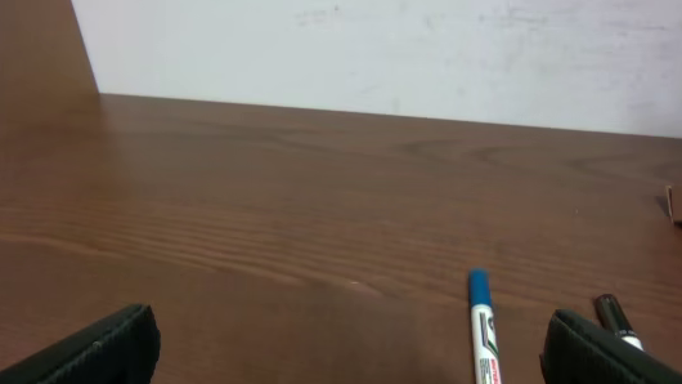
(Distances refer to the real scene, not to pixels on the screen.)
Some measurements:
**How far is it from the spot at pixel x=40, y=40 over to the spot at pixel x=143, y=241?**
Roughly 0.443 m.

**How far is it from the spot at pixel x=351, y=373 over to the spot at pixel x=13, y=124?**
Roughly 0.613 m.

**How far is it from the spot at pixel x=290, y=299 over to the spot at pixel x=184, y=320?**
Roughly 0.078 m.

**How far away from the viewer does the spot at pixel x=290, y=299 sit?**
Roughly 0.326 m.

**Which one is more distant from the lens: the spot at pixel x=40, y=40 or the spot at pixel x=184, y=320?**
The spot at pixel x=40, y=40.

**The spot at pixel x=292, y=290 — depth?**
Roughly 0.335 m.

